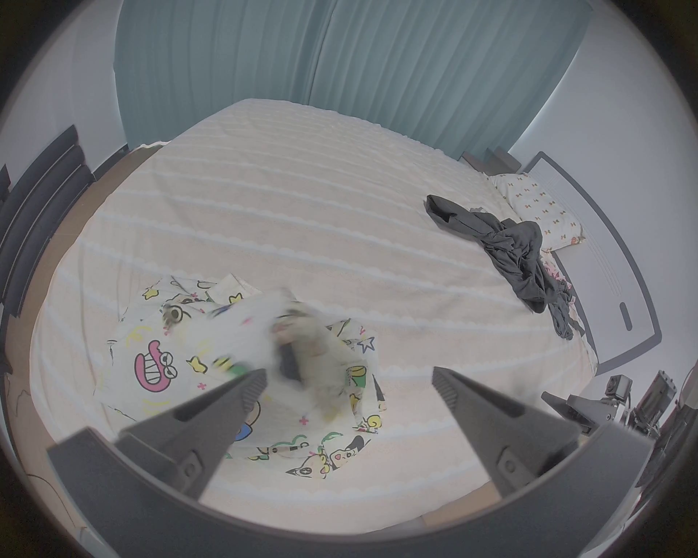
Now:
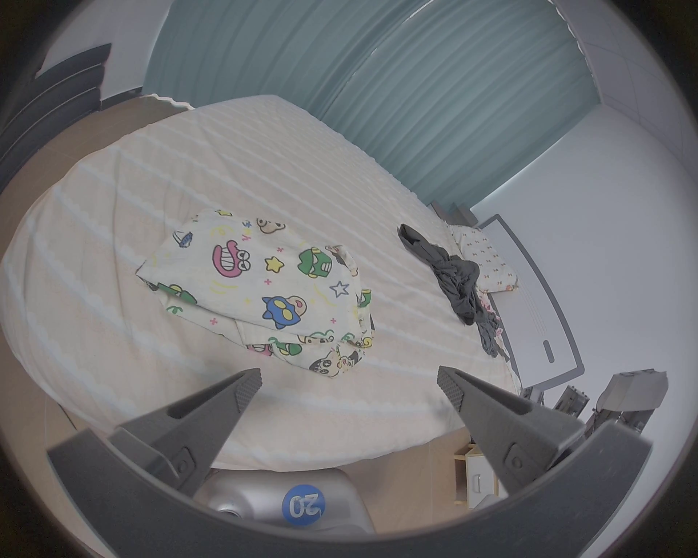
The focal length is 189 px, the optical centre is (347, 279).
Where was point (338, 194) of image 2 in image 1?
[329, 185]
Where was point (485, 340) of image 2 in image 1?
[557, 321]
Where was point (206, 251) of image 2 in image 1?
[129, 366]
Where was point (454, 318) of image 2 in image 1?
[519, 308]
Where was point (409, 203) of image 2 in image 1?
[435, 164]
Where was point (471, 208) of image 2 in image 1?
[509, 151]
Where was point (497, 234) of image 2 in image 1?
[547, 176]
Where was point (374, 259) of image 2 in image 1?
[392, 264]
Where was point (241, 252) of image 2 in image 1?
[164, 355]
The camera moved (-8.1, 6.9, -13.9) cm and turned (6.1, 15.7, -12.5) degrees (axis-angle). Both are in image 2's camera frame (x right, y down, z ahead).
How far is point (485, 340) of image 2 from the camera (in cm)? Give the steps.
Same point in image 1: (557, 321)
Lens distortion: too large to triangulate
Depth ≈ 73.3 cm
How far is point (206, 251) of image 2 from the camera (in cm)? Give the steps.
Same point in image 1: (129, 366)
Lens distortion: too large to triangulate
Depth ≈ 17.2 cm
